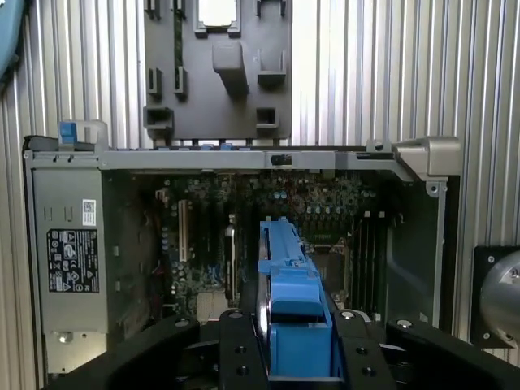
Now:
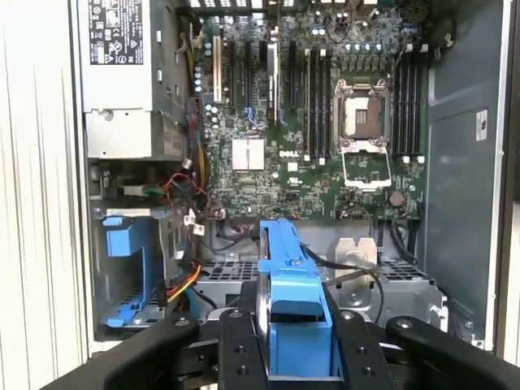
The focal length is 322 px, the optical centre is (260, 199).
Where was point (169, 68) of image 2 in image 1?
[130, 258]
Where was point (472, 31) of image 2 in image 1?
[419, 230]
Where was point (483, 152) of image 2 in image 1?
hidden
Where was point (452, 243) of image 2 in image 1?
out of view
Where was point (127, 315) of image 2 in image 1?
out of view
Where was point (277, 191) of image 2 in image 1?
hidden
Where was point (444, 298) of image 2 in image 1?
out of view
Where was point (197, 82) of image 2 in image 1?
[164, 241]
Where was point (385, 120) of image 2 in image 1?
[345, 276]
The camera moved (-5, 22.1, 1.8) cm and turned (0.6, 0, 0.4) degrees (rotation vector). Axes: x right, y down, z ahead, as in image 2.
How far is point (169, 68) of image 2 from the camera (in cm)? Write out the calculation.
In image 1: (130, 258)
Lens distortion: small
With the camera's turn undone = (130, 258) rotated by (-0.6, 0, -0.4) degrees = (130, 262)
Disparity in y = 262 - 68 = 194 px
Pixels from centre = 262 - 199 = 63 px
Depth = (focal length * move down - pixels from centre * move ahead) / disparity = (322 * 22.1 - 63 * 1.8) / 194 = (7116.2 - 113.4) / 194 = 7002.8 / 194 = 36.1 cm
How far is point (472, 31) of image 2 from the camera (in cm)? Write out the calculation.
In image 1: (419, 230)
Lens distortion: small
With the camera's turn undone = (419, 230) rotated by (-0.6, 0, -0.4) degrees = (419, 232)
Disparity in y = 232 - 31 = 201 px
Pixels from centre = 232 - 199 = 33 px
Depth = (focal length * move down - pixels from centre * move ahead) / disparity = (322 * 22.1 - 33 * 1.8) / 201 = (7116.2 - 59.4) / 201 = 7056.8 / 201 = 35.1 cm
